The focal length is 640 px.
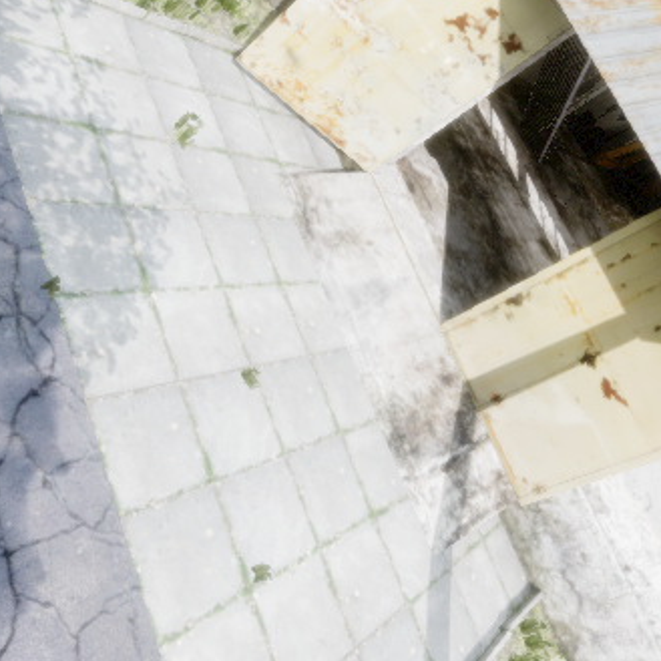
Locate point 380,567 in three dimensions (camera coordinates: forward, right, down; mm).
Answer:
(7465, 589, 2580)

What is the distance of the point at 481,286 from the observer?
38.8 feet

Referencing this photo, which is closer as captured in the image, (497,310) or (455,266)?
(497,310)

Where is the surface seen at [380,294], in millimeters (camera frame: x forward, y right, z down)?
(9489, 769, -579)

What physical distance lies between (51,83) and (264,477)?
15.5 feet

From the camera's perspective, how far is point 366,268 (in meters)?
9.54

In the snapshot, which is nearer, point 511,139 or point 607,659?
point 607,659

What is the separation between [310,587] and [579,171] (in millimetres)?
21164

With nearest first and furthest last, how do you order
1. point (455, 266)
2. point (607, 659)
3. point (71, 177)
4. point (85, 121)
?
point (71, 177)
point (85, 121)
point (607, 659)
point (455, 266)

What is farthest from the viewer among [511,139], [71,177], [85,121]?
[511,139]

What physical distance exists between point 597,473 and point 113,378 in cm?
636

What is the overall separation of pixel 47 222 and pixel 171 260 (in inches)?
52.8

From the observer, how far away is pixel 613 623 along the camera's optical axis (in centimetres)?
884

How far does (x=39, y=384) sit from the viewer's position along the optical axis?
5.49 metres

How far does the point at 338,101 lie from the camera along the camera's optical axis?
9349 millimetres

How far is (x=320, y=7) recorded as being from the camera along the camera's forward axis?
8.19 m

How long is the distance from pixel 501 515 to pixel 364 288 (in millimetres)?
3899

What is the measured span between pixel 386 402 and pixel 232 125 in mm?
4416

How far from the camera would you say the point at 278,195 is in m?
9.03

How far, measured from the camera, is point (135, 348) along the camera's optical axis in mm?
6296

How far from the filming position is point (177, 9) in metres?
8.89

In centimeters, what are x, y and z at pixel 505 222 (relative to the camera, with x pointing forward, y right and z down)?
(1446, 408, -256)
